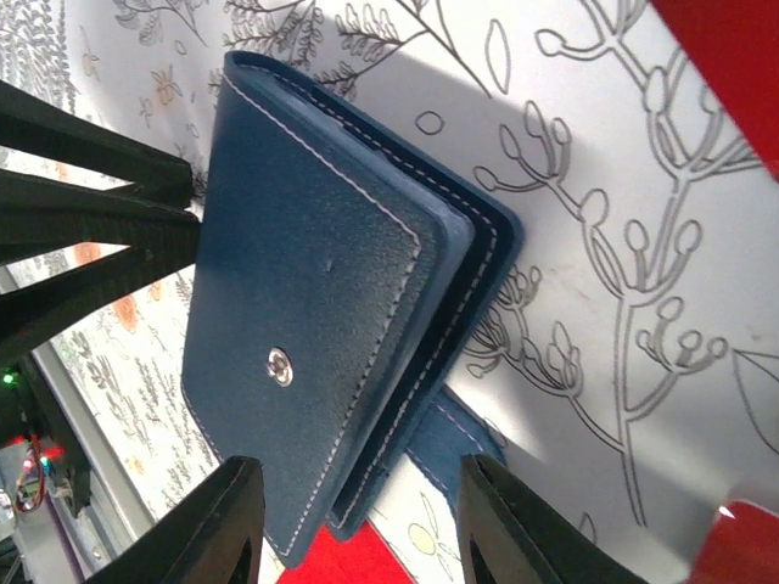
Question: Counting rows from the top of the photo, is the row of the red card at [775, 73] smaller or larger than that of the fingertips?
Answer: The row number is smaller for the red card at [775, 73].

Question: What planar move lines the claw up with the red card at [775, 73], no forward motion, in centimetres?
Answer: To face the red card at [775, 73] head-on, the hand should translate 5 centimeters right and 7 centimeters up.

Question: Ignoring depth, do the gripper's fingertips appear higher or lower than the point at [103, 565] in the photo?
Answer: In the photo, the gripper's fingertips appear higher than the point at [103, 565].

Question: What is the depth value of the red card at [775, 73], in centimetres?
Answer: The range from the camera to the red card at [775, 73] is 6 centimeters.

